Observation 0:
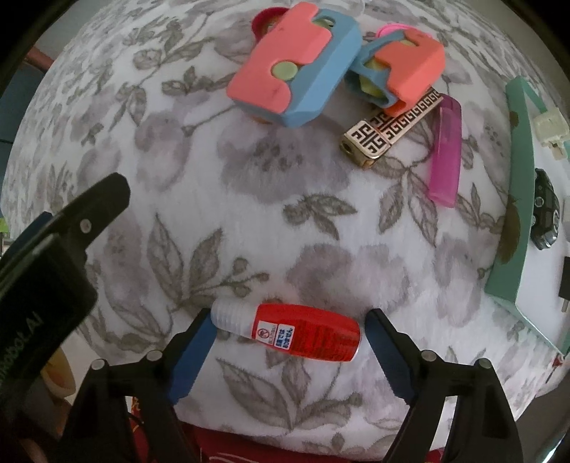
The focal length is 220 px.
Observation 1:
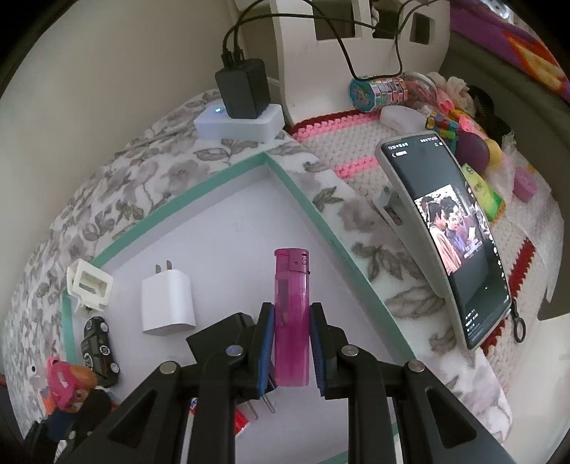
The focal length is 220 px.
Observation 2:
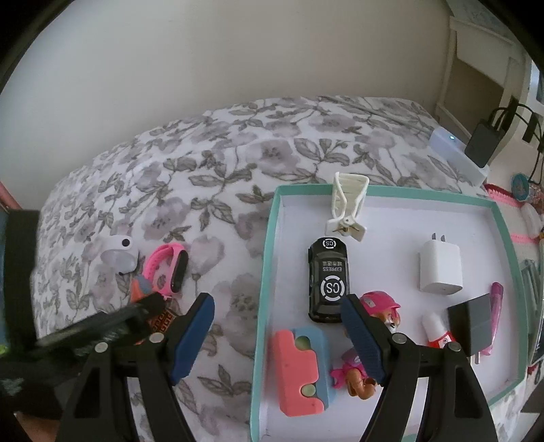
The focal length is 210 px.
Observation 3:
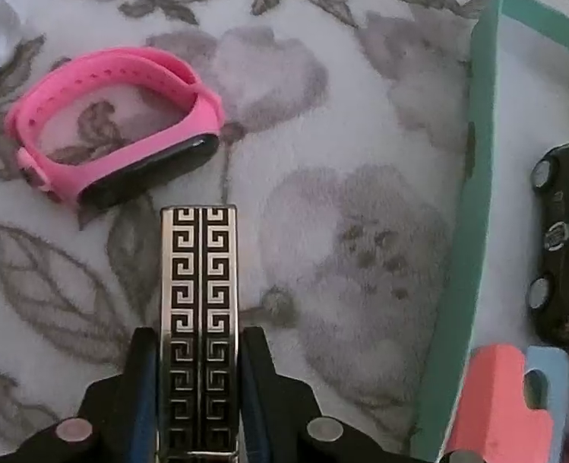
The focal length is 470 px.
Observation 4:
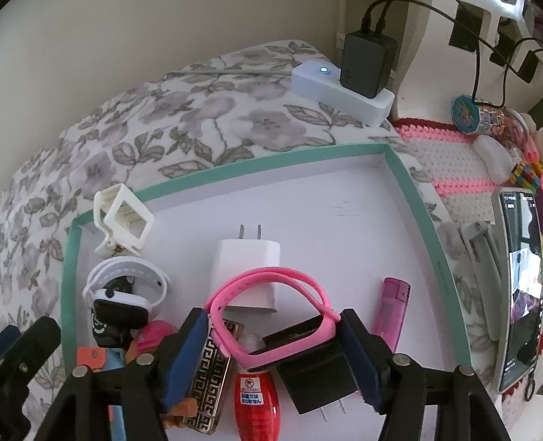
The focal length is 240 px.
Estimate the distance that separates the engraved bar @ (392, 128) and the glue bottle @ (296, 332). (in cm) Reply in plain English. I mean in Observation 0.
Straight-line distance, the engraved bar @ (392, 128) to the glue bottle @ (296, 332): 11.3 cm.
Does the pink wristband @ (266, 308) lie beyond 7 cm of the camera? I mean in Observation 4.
Yes
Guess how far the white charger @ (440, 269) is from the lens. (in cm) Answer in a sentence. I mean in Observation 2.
Seen from the camera, the white charger @ (440, 269) lies at a depth of 13.8 cm.
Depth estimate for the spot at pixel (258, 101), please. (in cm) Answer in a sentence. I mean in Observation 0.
As far as I can tell, the spot at pixel (258, 101) is 7.1 cm from the camera.
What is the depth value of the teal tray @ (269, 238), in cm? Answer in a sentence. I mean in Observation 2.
The z-distance from the camera to the teal tray @ (269, 238) is 17.7 cm.
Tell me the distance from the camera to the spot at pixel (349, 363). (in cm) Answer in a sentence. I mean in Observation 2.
The camera's distance to the spot at pixel (349, 363) comes out to 12.0 cm.
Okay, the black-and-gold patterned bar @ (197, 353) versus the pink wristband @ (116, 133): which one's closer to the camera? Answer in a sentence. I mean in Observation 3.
Looking at the black-and-gold patterned bar @ (197, 353) and the pink wristband @ (116, 133), the camera sits closer to the black-and-gold patterned bar.
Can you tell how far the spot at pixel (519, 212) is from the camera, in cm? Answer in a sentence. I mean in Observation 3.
The distance from the camera to the spot at pixel (519, 212) is 15.3 cm.
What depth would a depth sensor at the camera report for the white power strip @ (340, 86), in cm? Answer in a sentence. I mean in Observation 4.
As far as I can tell, the white power strip @ (340, 86) is 22.4 cm from the camera.
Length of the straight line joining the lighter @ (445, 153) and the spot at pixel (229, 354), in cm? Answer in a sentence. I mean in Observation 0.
The real-world distance between the lighter @ (445, 153) and the spot at pixel (229, 354) is approximately 17.9 cm.
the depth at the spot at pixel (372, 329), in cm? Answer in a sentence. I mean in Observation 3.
The spot at pixel (372, 329) sits 13.7 cm from the camera.
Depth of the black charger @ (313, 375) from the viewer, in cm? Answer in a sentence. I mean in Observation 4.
Relative to the camera, the black charger @ (313, 375) sits at a depth of 10.7 cm.
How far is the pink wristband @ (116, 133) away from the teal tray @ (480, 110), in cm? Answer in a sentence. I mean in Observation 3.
As the crow flies, the pink wristband @ (116, 133) to the teal tray @ (480, 110) is 12.3 cm.
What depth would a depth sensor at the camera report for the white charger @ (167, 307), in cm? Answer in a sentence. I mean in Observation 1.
The camera is separated from the white charger @ (167, 307) by 13.4 cm.
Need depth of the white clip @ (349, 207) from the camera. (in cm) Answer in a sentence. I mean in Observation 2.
The range from the camera to the white clip @ (349, 207) is 16.2 cm.
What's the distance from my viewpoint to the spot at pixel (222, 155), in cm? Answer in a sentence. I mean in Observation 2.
The camera is separated from the spot at pixel (222, 155) by 28.1 cm.
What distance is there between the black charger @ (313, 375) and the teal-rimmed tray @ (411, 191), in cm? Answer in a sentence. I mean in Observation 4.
The distance from the black charger @ (313, 375) to the teal-rimmed tray @ (411, 191) is 14.6 cm.
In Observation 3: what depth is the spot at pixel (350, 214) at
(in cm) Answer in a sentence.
The estimated depth of the spot at pixel (350, 214) from the camera is 14.7 cm.
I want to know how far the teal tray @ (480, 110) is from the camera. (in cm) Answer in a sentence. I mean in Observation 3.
Relative to the camera, the teal tray @ (480, 110) sits at a depth of 14.5 cm.
